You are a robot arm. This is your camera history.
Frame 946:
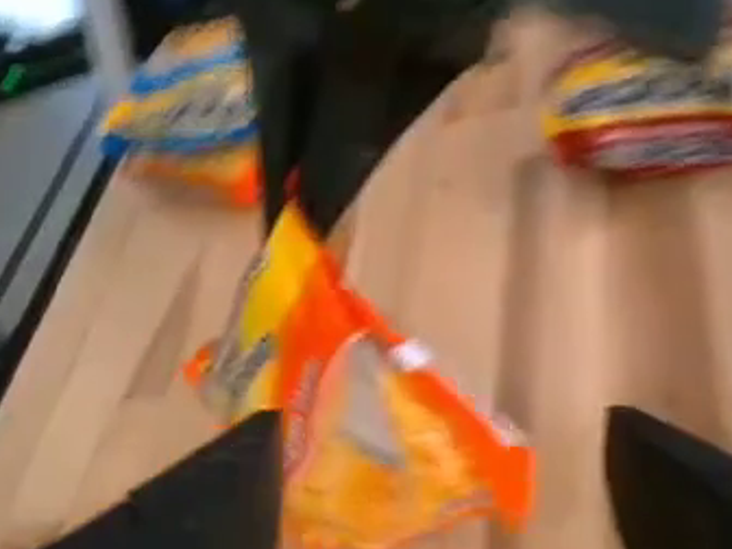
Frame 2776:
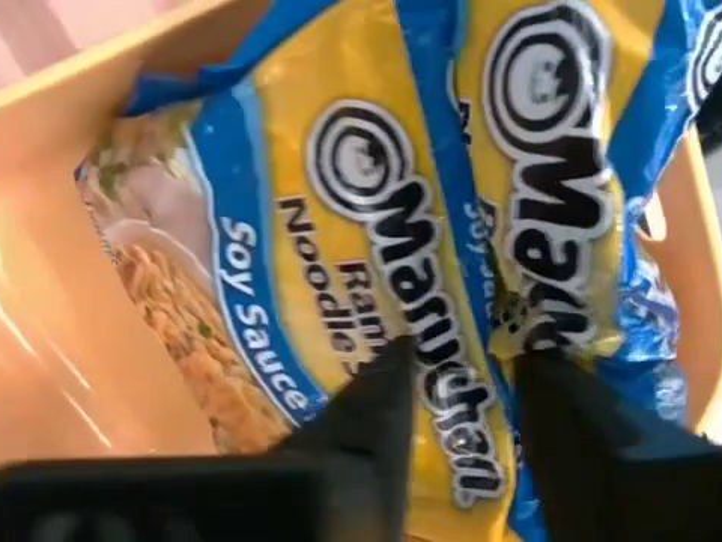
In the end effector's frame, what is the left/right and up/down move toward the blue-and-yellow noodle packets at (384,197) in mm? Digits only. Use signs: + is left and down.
(+18, -36)

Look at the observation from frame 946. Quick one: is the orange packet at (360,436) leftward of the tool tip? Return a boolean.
true

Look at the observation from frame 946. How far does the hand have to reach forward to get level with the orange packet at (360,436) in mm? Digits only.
72

